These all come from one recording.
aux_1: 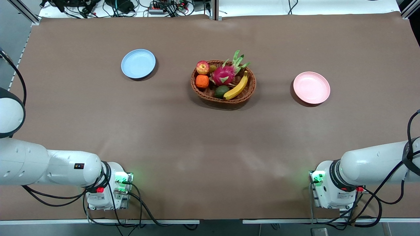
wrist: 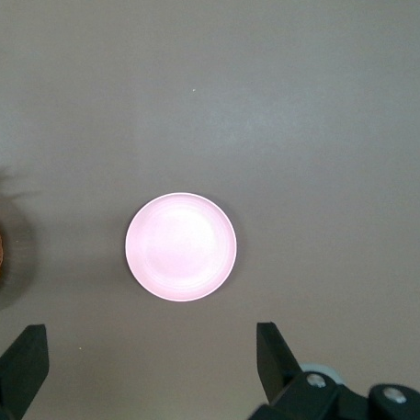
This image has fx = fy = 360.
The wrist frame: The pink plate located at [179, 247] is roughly 0.198 m across.
